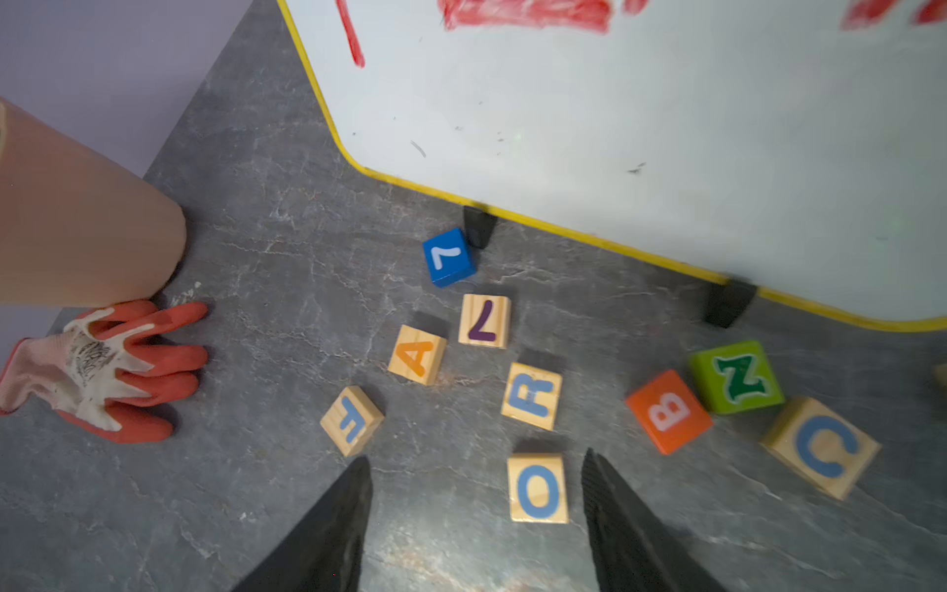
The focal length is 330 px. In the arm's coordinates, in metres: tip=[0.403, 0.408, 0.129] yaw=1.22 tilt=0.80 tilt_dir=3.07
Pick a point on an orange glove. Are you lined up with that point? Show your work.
Orange glove: at (102, 368)
Where the gripper would land if lowered vertically: (526, 438)
Gap right in the picture ≈ -0.338 m
Gap up in the picture ≈ 0.040 m
Picture right, in the arm's axes = (cos(yaw), sin(yaw)) = (cos(1.22), sin(1.22)) = (0.344, 0.939)
Picture up, in the arm's axes = (-sin(yaw), cos(yaw)) = (-0.939, 0.344)
Move = gap right × picture right + gap up × picture up = -0.338 × (0.344, 0.939) + 0.040 × (-0.939, 0.344) = (-0.154, -0.304) m
Target = tip + move = (0.403, 0.408) + (-0.154, -0.304) = (0.249, 0.104) m
Length of the move = √((-0.154)² + (-0.304)²) = 0.341 m
Lined up (within 0.02 m)? 0.341 ≥ 0.02, so no
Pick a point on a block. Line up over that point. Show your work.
Block: at (417, 355)
Where the gripper would land if lowered vertically: (526, 438)
Gap right in the picture ≈ -0.067 m
Gap up in the picture ≈ 0.046 m
Picture right, in the arm's axes = (cos(yaw), sin(yaw)) = (cos(1.22), sin(1.22)) = (0.344, 0.939)
Picture up, in the arm's axes = (-sin(yaw), cos(yaw)) = (-0.939, 0.344)
Move = gap right × picture right + gap up × picture up = -0.067 × (0.344, 0.939) + 0.046 × (-0.939, 0.344) = (-0.066, -0.047) m
Target = tip + move = (0.403, 0.408) + (-0.066, -0.047) = (0.337, 0.361) m
Length of the move = √((-0.066)² + (-0.047)²) = 0.081 m
Lined up before moving (within 0.02 m)? 0.081 ≥ 0.02, so no
